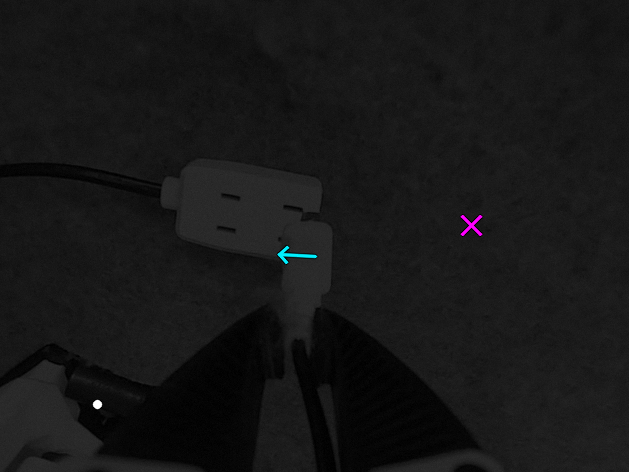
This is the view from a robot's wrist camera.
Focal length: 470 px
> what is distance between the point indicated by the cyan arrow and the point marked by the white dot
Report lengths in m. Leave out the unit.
0.110
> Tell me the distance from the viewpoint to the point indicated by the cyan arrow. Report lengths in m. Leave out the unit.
0.168
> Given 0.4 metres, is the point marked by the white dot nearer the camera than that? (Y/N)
Y.
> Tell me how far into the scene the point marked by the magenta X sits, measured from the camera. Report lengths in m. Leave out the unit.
0.183
